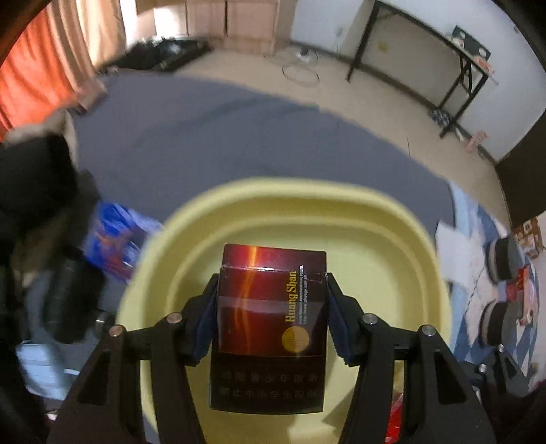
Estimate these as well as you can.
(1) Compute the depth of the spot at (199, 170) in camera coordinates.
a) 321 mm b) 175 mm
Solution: b
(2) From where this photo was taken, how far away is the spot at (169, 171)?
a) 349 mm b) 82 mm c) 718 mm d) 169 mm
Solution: d
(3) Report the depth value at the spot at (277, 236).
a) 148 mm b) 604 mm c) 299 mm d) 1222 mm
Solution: a
